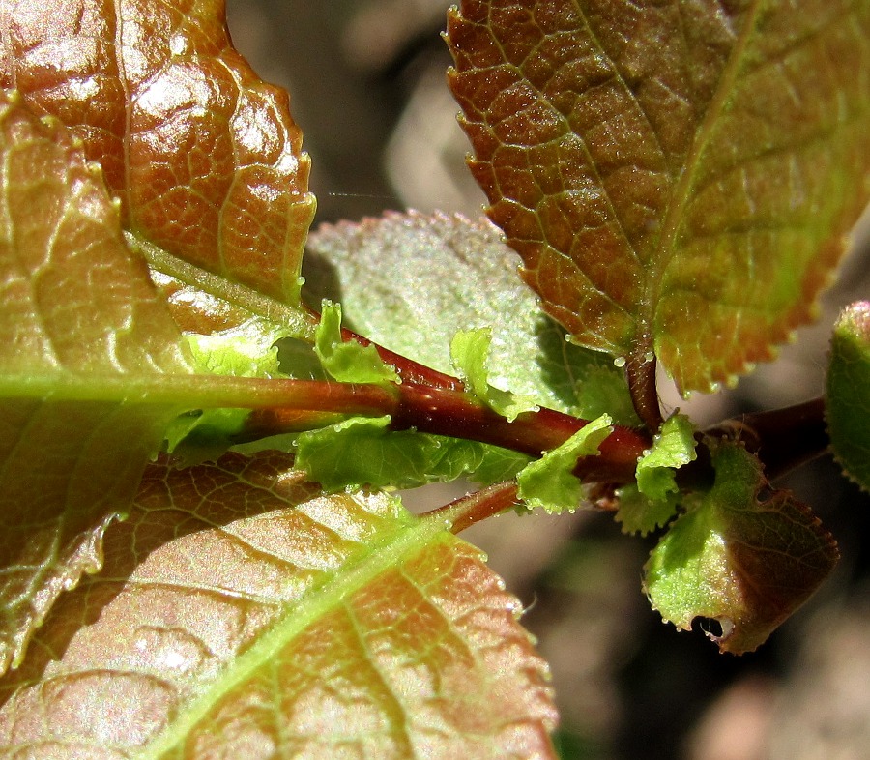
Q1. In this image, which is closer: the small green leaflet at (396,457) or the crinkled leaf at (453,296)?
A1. The closer one is the small green leaflet.

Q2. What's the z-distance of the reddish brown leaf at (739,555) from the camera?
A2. 8.6 cm or so.

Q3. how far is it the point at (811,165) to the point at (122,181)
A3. roughly 4.4 cm

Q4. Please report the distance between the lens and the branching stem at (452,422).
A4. It's about 8.5 cm away.

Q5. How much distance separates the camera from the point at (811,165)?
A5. It's 6.9 cm away.

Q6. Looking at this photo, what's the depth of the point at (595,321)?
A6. Roughly 8.6 cm.

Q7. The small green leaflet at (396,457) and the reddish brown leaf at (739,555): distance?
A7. Looks like 2.3 cm.

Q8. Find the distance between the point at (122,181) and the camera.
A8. 8.7 cm from the camera.

